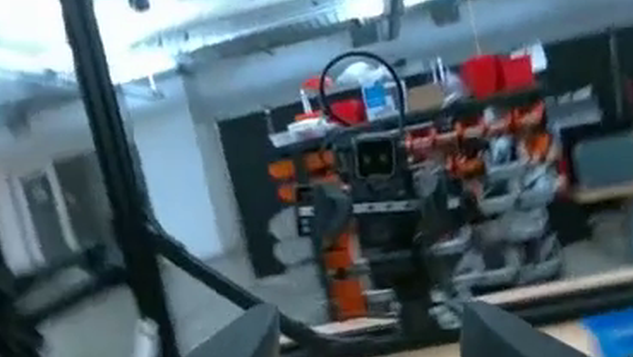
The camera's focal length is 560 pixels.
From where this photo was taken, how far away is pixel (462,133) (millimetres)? 2327 mm
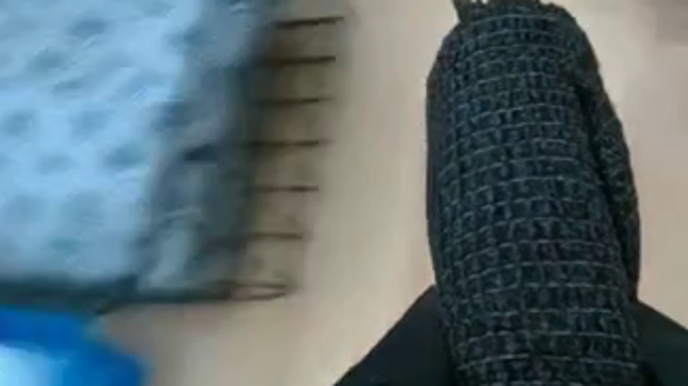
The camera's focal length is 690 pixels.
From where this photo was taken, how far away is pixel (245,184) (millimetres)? 357 mm
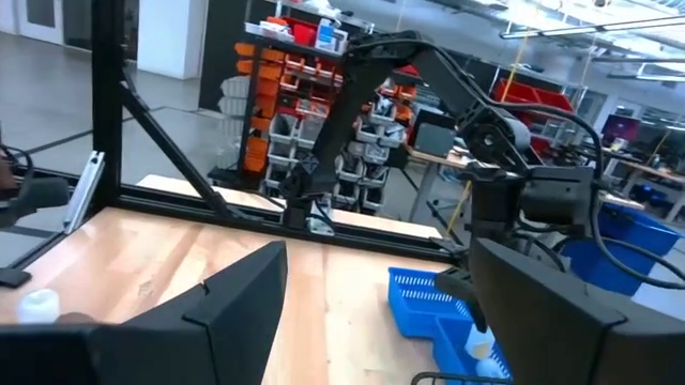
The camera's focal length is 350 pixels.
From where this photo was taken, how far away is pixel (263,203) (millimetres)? 804 mm
